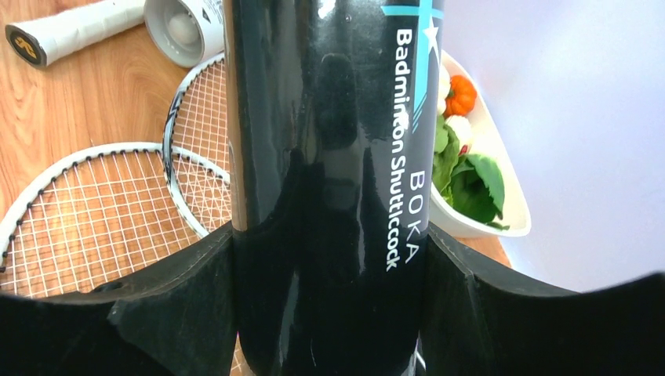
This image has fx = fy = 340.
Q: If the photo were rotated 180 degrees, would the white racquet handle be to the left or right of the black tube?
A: right
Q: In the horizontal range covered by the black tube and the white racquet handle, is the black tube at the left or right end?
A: right
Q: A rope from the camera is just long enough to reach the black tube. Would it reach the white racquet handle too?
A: no
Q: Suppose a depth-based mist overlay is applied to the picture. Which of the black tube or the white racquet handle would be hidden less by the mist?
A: the black tube
